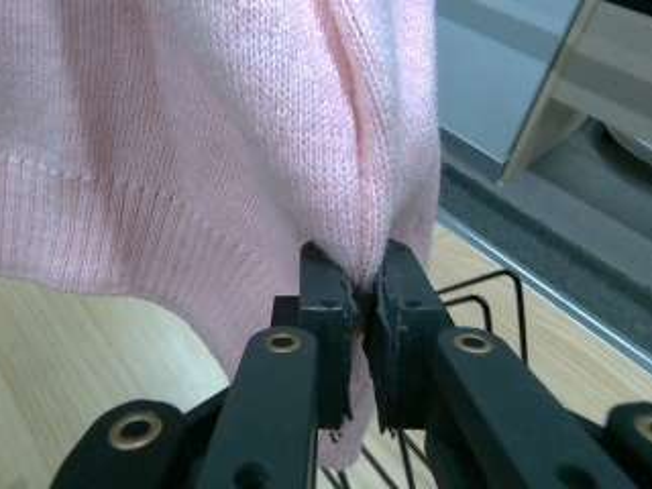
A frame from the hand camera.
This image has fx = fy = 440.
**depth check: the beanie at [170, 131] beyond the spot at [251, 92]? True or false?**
true

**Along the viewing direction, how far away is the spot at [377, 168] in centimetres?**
8.7 cm

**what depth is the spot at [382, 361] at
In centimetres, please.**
8.3 cm

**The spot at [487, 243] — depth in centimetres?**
128.8 cm

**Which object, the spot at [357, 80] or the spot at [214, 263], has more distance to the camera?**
the spot at [214, 263]

